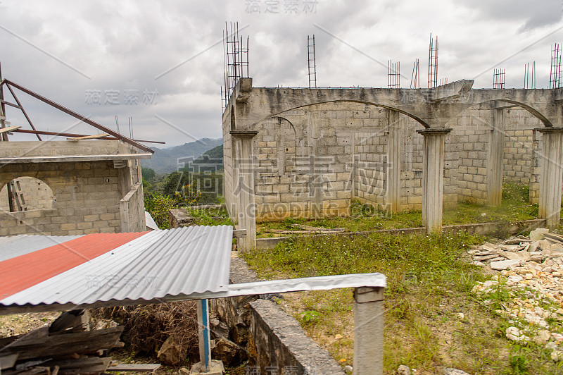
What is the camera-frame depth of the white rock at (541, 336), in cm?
375.0
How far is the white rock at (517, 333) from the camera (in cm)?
386.7
